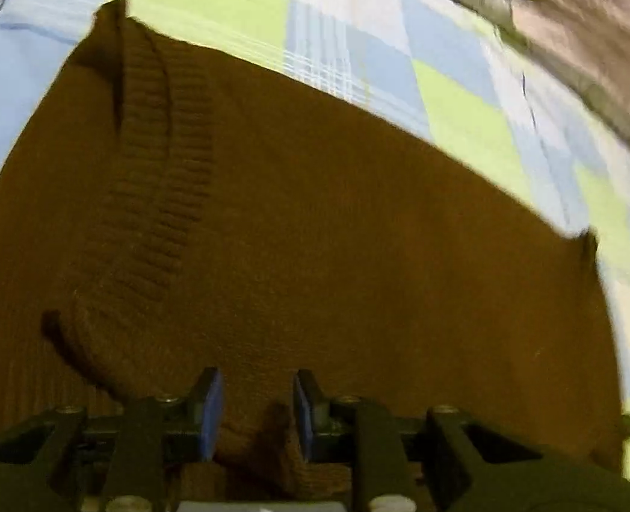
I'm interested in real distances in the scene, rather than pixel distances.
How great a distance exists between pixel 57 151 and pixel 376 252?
0.179 meters

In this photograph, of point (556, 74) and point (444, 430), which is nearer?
point (444, 430)

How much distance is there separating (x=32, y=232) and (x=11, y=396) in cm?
7.1

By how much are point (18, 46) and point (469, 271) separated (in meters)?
0.330

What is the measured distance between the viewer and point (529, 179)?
451mm

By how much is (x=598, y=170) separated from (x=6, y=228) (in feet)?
2.433

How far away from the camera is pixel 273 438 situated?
173mm

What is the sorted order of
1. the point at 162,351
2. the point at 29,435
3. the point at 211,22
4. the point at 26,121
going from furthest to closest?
the point at 211,22, the point at 26,121, the point at 162,351, the point at 29,435

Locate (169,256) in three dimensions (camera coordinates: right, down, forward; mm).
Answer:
(-63, 0, 191)

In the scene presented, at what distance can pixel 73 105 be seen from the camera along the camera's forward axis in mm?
207

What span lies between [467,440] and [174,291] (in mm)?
140

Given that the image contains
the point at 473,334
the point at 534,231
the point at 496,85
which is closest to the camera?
the point at 473,334

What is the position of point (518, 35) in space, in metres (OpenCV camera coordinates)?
(0.353, -0.369, 0.643)

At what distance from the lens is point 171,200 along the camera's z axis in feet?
0.672

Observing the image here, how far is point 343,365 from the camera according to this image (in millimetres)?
209

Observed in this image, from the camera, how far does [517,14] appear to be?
0.614 meters

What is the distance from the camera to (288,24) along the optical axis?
0.360m

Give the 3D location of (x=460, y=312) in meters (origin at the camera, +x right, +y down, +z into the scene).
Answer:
(0.091, 0.034, 0.269)

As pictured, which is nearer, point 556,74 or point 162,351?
point 162,351

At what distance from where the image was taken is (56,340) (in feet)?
0.498

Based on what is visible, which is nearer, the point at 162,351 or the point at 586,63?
the point at 162,351

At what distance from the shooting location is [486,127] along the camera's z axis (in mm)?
451

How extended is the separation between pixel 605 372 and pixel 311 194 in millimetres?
299
